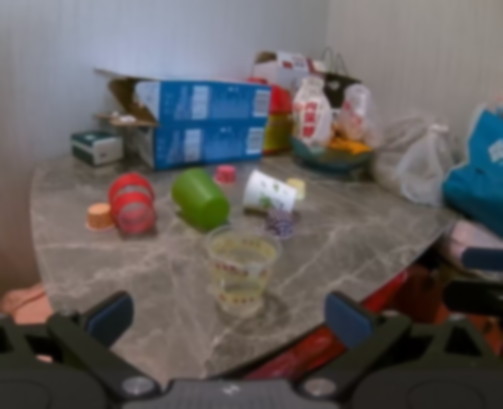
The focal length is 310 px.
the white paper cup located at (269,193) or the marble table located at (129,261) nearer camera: the marble table
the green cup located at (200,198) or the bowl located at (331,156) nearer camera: the green cup
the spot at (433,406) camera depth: 44 mm
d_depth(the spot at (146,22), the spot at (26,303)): 96 mm
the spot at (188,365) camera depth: 239 mm
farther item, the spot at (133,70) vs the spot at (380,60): the spot at (380,60)
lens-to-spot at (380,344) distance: 74 mm
